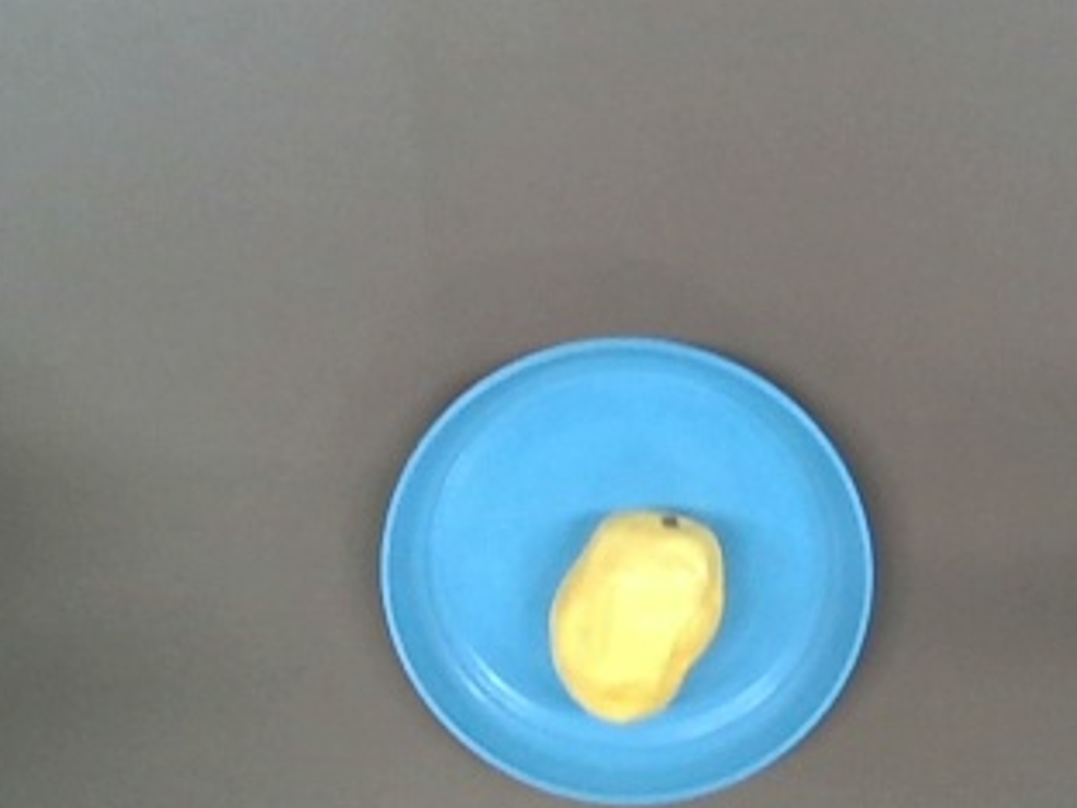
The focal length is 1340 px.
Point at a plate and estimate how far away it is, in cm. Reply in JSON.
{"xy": [585, 429], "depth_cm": 54.1}
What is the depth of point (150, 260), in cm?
53.3
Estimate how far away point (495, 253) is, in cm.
52.9
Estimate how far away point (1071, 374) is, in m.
0.535
